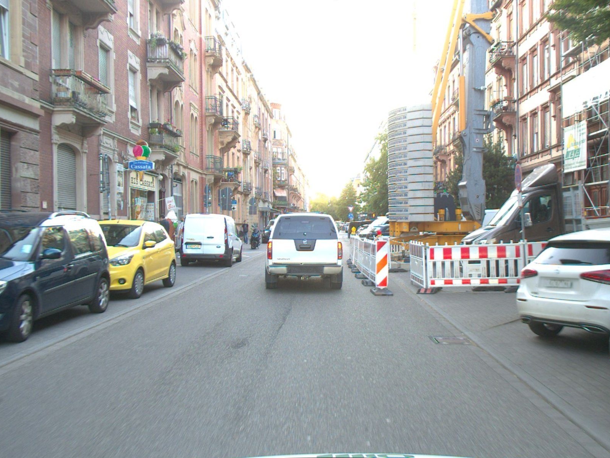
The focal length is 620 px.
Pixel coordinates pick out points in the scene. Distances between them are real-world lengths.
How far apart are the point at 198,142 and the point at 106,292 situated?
2733cm

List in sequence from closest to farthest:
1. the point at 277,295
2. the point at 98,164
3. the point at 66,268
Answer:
the point at 66,268, the point at 277,295, the point at 98,164

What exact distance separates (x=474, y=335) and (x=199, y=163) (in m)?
30.1

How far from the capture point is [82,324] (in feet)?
30.9

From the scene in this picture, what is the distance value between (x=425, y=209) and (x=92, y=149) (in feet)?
37.8

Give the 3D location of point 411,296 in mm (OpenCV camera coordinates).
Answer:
(2381, 1426, 13627)

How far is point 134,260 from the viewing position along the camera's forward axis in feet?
40.8

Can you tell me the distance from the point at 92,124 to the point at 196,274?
5.64 meters

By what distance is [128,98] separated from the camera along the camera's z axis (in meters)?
24.2

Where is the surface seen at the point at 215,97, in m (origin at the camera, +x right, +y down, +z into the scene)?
(-6.03, -8.39, 41.69)

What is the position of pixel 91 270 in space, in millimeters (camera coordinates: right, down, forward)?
(-3391, 631, 9959)

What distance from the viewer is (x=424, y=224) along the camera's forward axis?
23117mm

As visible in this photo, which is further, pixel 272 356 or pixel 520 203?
pixel 520 203

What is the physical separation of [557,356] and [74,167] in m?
16.3

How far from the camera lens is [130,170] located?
2369 centimetres

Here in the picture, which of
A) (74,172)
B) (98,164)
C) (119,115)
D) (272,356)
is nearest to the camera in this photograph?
(272,356)

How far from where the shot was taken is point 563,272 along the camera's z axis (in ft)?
24.6

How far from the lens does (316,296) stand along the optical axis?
533 inches

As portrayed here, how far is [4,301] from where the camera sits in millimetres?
7549

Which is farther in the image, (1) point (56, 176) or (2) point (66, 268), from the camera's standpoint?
(1) point (56, 176)

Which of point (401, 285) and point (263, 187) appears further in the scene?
point (263, 187)

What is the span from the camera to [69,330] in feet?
29.2

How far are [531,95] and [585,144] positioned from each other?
11.1 meters
